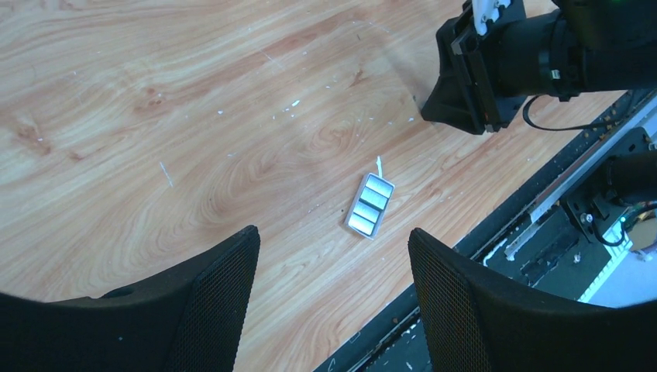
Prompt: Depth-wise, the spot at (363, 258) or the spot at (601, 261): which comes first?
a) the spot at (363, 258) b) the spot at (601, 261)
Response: a

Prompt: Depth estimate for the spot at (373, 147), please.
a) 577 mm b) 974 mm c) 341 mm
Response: c

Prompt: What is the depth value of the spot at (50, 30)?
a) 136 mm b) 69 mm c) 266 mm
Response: c

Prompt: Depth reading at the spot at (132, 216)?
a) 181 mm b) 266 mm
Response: b

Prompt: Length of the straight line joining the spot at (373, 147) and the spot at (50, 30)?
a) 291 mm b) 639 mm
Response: a

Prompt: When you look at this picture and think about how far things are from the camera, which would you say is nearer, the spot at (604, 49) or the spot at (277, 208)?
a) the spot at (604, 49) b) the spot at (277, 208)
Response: a

